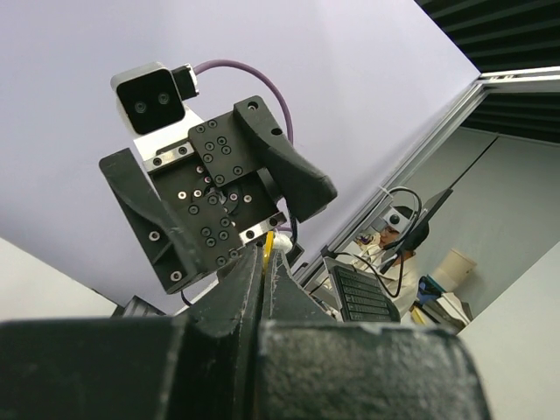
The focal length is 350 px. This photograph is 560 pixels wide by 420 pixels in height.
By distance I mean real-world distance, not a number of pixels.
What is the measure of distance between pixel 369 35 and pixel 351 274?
0.532 metres

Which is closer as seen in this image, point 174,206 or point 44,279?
point 174,206

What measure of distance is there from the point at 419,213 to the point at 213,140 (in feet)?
1.793

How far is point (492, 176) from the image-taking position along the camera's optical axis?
131.66 inches

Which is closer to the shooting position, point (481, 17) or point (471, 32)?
point (481, 17)

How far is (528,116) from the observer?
3.090m

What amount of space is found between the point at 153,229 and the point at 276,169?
8.9 centimetres

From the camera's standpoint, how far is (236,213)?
10.28 inches

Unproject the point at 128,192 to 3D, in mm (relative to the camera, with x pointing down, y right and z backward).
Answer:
(-14, -93, -212)

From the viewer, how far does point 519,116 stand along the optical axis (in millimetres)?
3186

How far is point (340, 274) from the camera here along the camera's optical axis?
773 millimetres

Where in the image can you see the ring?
(269,246)

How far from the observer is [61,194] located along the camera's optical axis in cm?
74.6

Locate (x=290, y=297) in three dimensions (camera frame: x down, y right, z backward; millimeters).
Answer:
(22, 3, -90)

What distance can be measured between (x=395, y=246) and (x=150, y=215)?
584mm

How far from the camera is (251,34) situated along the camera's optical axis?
68.9cm

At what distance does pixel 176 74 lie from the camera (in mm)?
260
